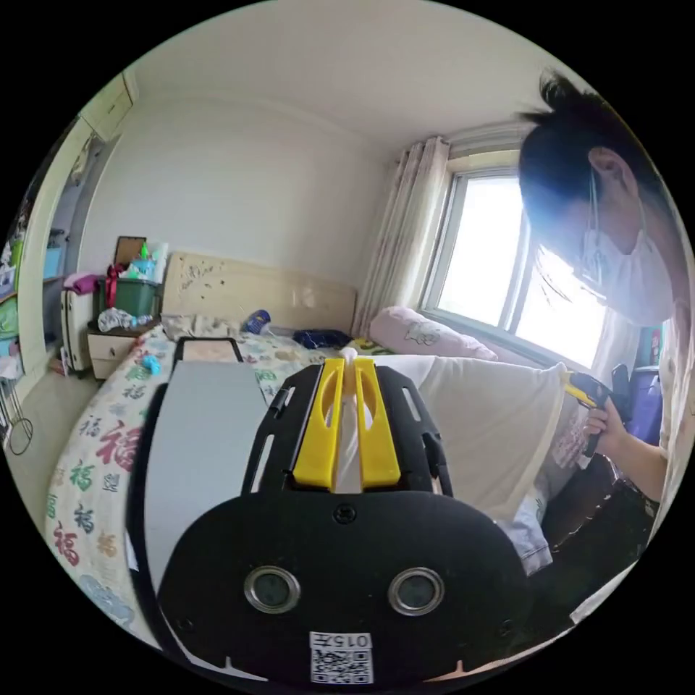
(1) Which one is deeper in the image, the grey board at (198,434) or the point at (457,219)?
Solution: the point at (457,219)
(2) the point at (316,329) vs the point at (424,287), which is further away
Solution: the point at (316,329)
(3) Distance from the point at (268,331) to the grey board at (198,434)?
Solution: 1.73 metres
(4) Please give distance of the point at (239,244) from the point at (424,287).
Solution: 2.23 metres
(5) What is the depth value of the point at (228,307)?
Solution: 2.05 metres
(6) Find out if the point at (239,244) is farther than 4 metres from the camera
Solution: no
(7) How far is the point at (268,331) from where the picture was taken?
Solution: 2.27 metres
